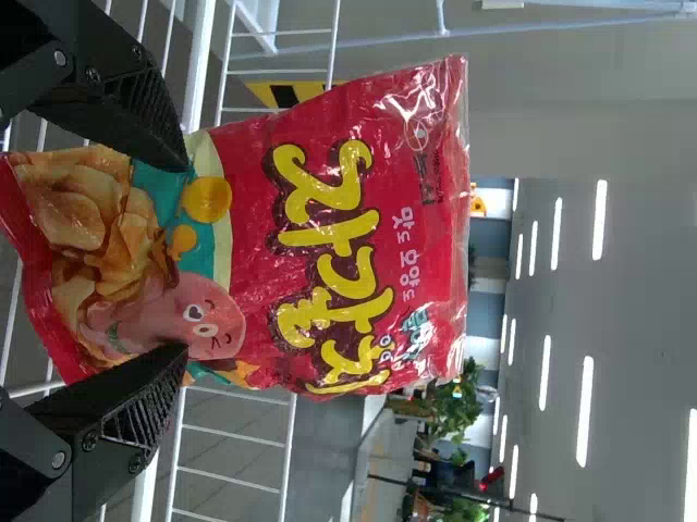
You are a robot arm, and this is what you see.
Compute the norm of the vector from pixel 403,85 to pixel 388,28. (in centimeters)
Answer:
134.5 cm
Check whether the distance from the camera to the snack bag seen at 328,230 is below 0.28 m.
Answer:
yes
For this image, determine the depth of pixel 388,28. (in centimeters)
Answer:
135.2 cm
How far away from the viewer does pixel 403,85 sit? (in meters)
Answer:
0.181 m
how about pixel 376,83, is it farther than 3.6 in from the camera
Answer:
yes
